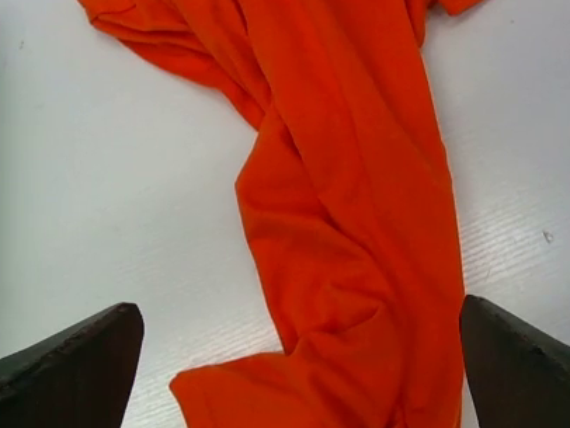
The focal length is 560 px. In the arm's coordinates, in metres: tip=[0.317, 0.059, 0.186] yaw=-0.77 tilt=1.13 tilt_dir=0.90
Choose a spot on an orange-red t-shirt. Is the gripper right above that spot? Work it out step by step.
Orange-red t-shirt: pixel (285, 6)
Where the gripper would land: (364, 342)
Error right in the image ≈ -0.036 m
Error up in the image ≈ 0.187 m
Image right, in the arm's axes = (cos(yaw), sin(yaw)) = (cos(-0.77), sin(-0.77)) = (0.718, -0.696)
Image up, in the arm's axes = (-sin(yaw), cos(yaw)) = (0.696, 0.718)
Move = error right · image right + error up · image up = -0.036 · (0.718, -0.696) + 0.187 · (0.696, 0.718) = (0.104, 0.159) m
New position = tip + move = (0.317, 0.059) + (0.104, 0.159) = (0.421, 0.218) m
Length of the move = √(0.104² + 0.159²) = 0.190 m
Lined up (within 0.02 m)? 0.190 ≥ 0.02, so no
